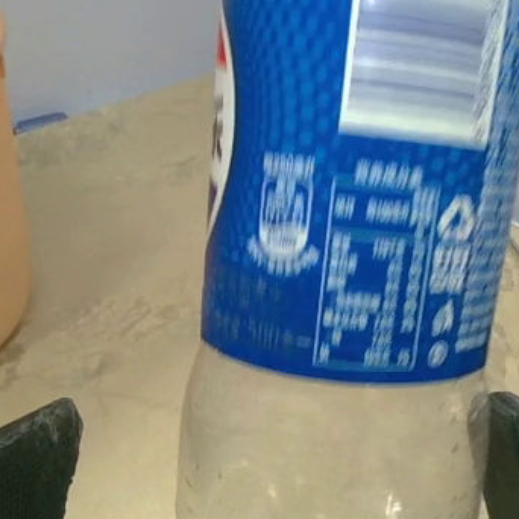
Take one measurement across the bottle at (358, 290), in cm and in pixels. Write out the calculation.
True size ≈ 5.2 cm
Edge pixels: (205, 278), (494, 301)
Apparent size = √((494 − 205)² + (301 − 278)²) = 290 px
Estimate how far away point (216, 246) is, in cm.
11.3
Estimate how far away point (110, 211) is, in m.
0.662
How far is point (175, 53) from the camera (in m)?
0.888
